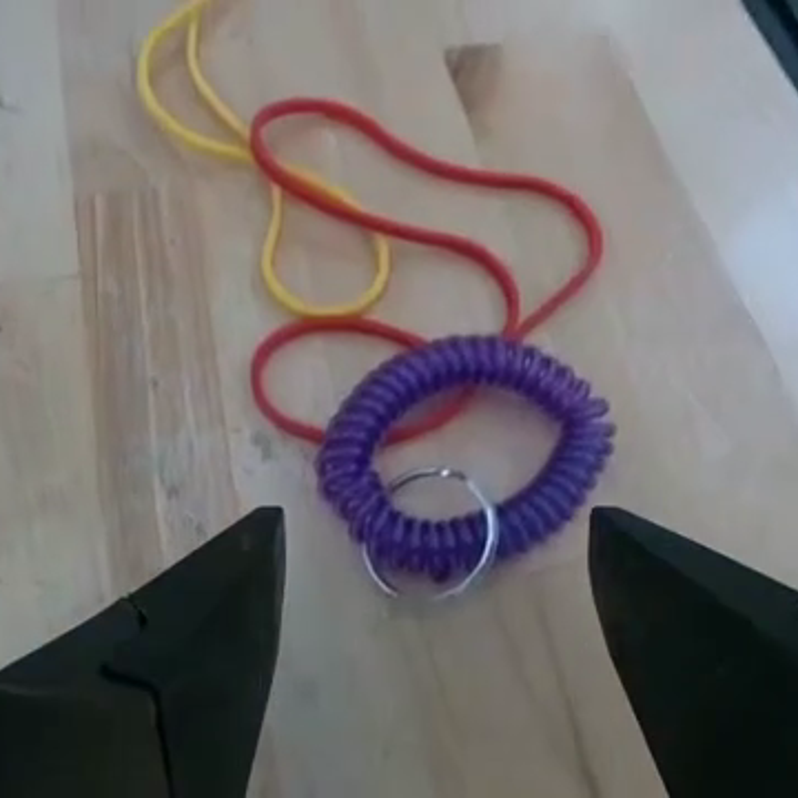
(1) Need the left-right offset of the purple coil at [466, 453] wrt the fingertips. I need it in centimetres. Number only. Count left as positive.
Solution: -1
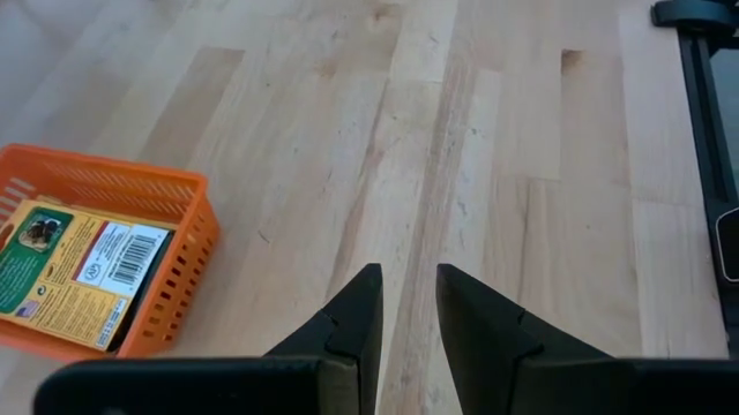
(2) Need the left-right offset of the orange tray at [173, 301] wrt the fingertips. I need it in centimetres. Number only. Positive means left.
Solution: +13
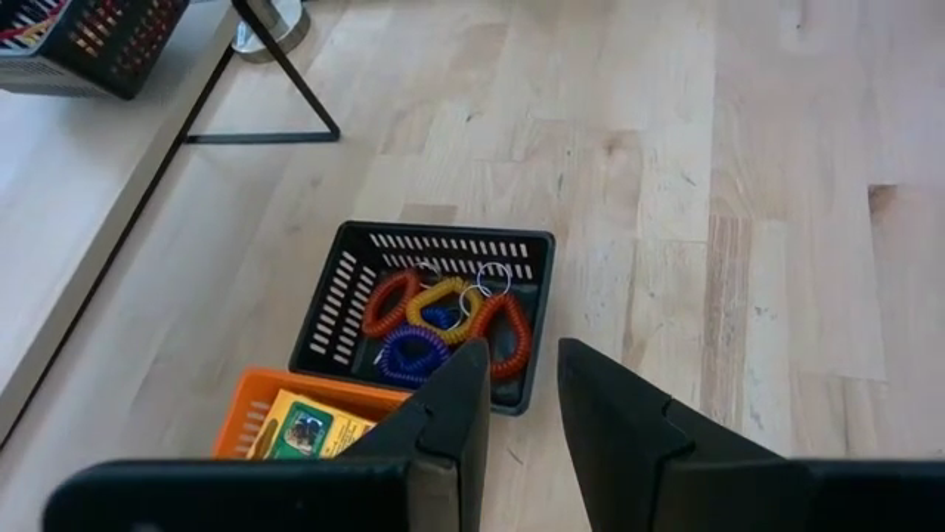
(3) Need the left-right offset of the orange tray at [241, 417] wrt the fingertips. I need it in centimetres. Number only. Use signs: + is left.
Solution: +16
